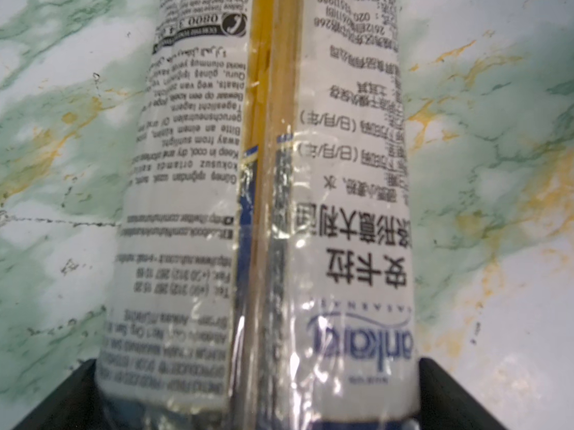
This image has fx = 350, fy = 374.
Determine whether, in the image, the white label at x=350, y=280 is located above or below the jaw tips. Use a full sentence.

In the image, the white label at x=350, y=280 is above the jaw tips.

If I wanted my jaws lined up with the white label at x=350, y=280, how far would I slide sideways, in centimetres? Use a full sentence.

Relative to the jaws, the side-to-side position of the white label at x=350, y=280 is 2 centimetres right.

